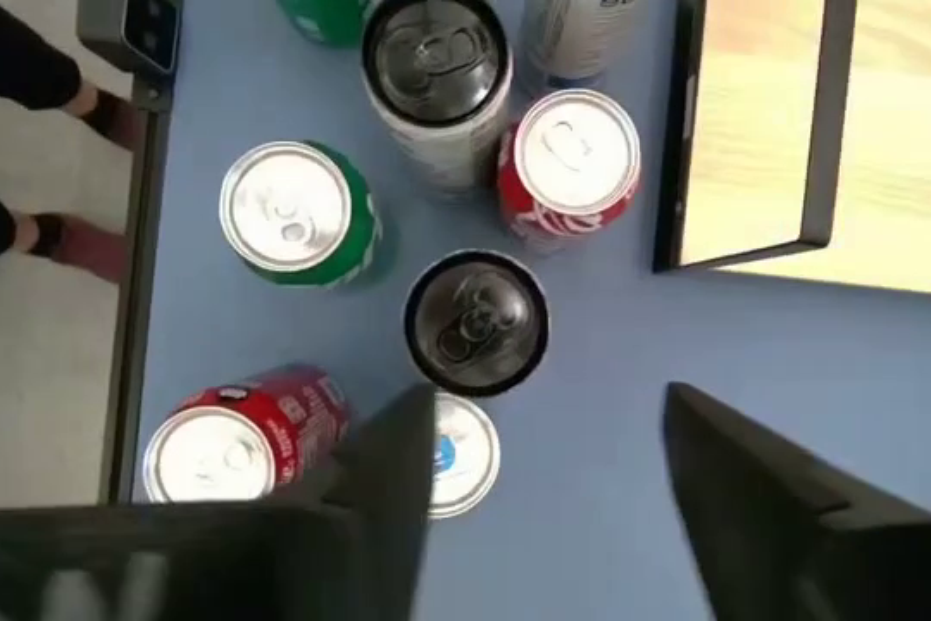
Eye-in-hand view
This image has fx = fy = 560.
Sliding the red can at (569, 159) over to the black can at (474, 323) would move it in the image in this vertical direction: down.
Best lateral move for the gripper to clear the white-and-blue-topped can at (459, 452): right.
The correct sideways move for the gripper to line up with the red can at (569, 159) is to the right.
In image coordinates, the gripper lies on the following side of the black can at (474, 323): right.
For the black can at (474, 323) versus the white-and-blue-topped can at (459, 452) in the camera frame, the vertical direction is up.
